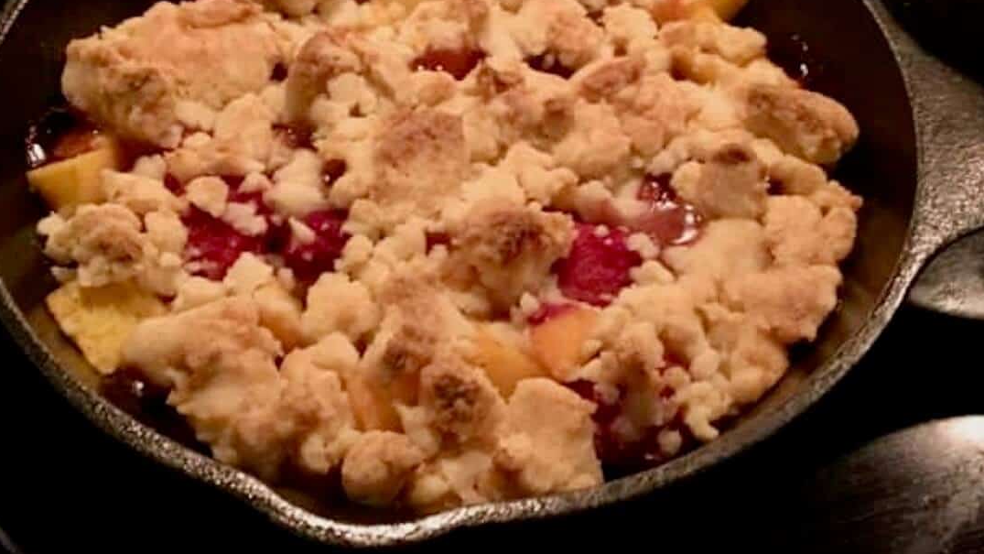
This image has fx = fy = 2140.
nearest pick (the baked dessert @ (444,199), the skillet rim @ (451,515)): The skillet rim
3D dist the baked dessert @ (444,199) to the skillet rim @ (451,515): 9.3 centimeters
